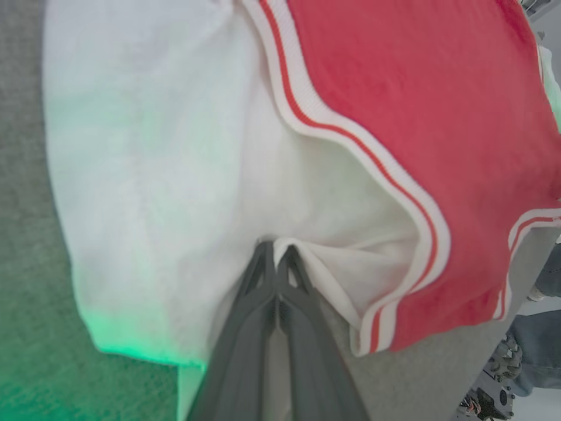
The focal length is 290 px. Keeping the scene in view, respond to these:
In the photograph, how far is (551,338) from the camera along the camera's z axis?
51.5 cm

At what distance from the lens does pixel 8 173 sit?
0.061 meters

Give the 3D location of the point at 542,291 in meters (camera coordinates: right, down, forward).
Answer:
(0.753, 0.233, 0.805)

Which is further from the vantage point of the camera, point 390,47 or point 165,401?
point 390,47

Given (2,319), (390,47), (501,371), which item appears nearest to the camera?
(2,319)

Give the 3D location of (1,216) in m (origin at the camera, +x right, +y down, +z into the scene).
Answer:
(-0.060, 0.001, 0.059)

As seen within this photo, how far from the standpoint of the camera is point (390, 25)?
13.9 centimetres

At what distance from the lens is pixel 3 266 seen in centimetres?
5.9

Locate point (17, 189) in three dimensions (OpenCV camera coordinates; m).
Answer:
(-0.058, -0.005, 0.061)

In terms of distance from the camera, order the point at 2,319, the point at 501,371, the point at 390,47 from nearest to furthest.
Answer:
the point at 2,319
the point at 390,47
the point at 501,371

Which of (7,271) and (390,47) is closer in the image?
(7,271)

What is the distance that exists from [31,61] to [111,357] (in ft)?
0.243

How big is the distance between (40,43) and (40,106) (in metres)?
0.017

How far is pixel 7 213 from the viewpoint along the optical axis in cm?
6.0

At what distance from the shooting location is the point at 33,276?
0.203 ft

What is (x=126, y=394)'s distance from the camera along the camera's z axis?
7.0 centimetres

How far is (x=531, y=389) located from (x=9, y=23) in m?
0.840

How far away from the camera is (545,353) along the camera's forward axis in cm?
51.3

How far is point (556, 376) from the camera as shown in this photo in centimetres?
50.6

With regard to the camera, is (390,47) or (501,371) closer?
(390,47)

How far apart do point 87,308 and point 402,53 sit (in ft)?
0.538

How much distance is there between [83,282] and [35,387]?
0.079 ft

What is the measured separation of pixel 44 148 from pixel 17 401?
56 millimetres
